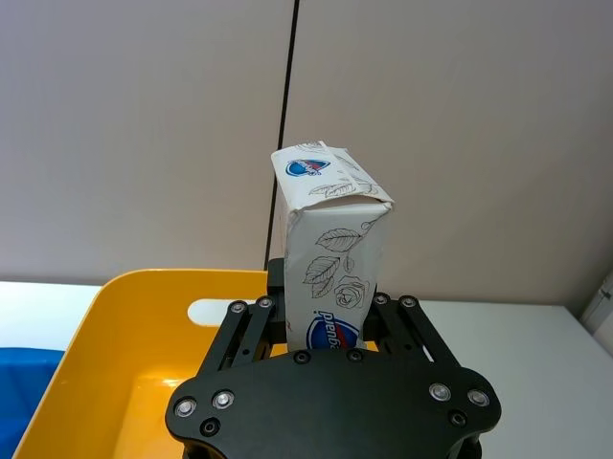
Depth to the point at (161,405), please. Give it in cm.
Close to 30.5 centimetres.
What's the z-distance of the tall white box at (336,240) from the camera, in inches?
Roughly 4.7 inches from the viewpoint.
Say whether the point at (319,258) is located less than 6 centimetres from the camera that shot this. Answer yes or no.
no
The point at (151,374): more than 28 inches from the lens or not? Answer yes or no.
no
